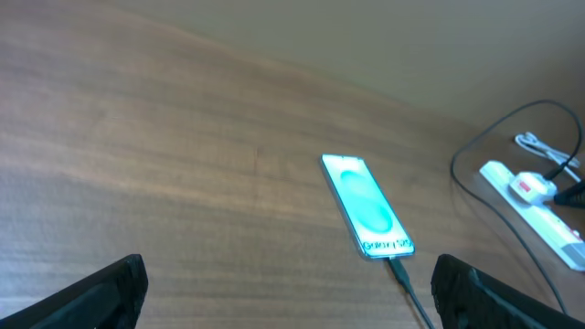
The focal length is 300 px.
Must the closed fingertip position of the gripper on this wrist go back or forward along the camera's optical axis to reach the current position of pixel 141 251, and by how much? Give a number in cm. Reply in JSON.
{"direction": "forward", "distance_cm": 12.2}

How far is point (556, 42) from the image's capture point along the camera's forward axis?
617 mm

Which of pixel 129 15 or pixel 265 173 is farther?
pixel 129 15

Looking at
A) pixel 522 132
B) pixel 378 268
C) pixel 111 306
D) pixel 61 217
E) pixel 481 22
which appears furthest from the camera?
pixel 522 132

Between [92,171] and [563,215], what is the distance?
0.740m

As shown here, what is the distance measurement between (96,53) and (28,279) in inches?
12.10

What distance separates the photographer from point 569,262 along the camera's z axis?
42.3cm

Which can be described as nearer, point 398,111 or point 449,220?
point 449,220

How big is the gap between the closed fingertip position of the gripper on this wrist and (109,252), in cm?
17.4

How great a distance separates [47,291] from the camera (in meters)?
0.179

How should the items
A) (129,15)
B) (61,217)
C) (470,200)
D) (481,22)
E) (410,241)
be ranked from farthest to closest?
1. (481,22)
2. (129,15)
3. (470,200)
4. (410,241)
5. (61,217)

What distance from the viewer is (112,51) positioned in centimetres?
39.5

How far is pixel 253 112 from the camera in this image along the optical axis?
1.347 ft

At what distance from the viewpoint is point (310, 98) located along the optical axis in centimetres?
51.2

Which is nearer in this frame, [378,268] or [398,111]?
[378,268]

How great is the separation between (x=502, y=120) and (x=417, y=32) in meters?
0.366

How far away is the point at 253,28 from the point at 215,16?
0.069 meters

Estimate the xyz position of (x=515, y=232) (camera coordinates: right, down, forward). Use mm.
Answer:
(329, 99, 435)

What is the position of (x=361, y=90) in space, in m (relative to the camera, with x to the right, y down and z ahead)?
(0.146, -0.162, 0.635)

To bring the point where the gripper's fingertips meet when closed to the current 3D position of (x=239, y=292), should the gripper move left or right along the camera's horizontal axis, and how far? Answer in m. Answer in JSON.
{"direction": "left", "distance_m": 0.040}

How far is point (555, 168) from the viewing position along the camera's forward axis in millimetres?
718

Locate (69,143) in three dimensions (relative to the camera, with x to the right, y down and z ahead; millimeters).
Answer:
(-200, -19, 263)

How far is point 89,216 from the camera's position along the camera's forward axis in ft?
0.727

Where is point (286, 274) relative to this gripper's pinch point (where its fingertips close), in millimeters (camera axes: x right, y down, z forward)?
(-5, 57, 151)

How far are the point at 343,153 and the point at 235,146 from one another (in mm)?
157

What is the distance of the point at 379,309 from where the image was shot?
0.255 m

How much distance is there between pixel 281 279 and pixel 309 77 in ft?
1.419
